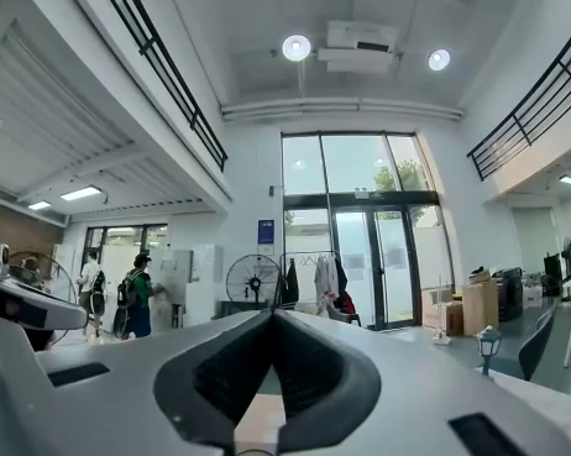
depth of the point at <118, 239> ... 399 cm
dist the point at <118, 239> to the point at <360, 297> ... 607 cm
point-to-point distance the point at <151, 229>–the point at <307, 246> ... 373 cm
true distance the point at <245, 232> to the point at <435, 188> ... 455 cm
